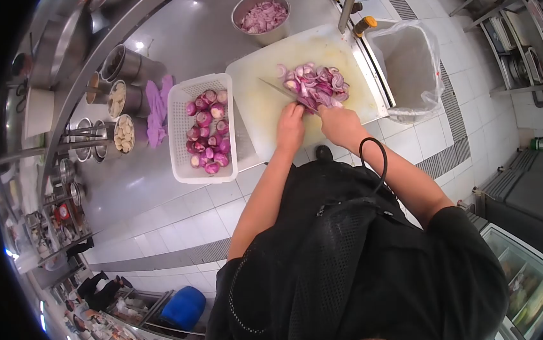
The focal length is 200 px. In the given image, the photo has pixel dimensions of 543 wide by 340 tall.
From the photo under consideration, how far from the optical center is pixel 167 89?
2.025 feet

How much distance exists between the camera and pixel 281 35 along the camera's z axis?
508 millimetres

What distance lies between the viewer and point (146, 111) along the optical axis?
2.243 ft

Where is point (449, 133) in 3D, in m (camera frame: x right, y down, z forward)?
(1.480, -0.295, 1.120)

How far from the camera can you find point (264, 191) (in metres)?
0.465

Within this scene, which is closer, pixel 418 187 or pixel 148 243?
pixel 418 187

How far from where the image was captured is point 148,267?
6.299 ft

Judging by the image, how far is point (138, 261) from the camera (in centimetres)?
196.1

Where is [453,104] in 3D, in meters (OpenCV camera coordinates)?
(1.524, -0.544, 1.056)

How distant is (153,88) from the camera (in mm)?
626

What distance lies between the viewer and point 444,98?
1.082 meters

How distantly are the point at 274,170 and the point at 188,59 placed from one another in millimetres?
530

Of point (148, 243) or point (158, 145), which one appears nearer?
point (158, 145)

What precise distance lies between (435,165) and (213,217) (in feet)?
6.341

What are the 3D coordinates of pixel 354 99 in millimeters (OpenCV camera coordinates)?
(236, -204, 504)

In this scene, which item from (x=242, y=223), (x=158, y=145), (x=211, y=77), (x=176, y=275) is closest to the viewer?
(x=242, y=223)

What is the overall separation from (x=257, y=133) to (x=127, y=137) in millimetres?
502

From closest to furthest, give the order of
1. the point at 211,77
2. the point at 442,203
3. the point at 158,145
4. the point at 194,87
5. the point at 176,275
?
the point at 442,203, the point at 211,77, the point at 194,87, the point at 158,145, the point at 176,275

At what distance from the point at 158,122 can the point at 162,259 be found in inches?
74.10

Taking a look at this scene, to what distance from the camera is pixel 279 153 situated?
513mm

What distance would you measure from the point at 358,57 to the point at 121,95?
35.31 inches

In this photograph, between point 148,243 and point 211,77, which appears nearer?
point 211,77

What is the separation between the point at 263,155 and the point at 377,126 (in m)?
1.056
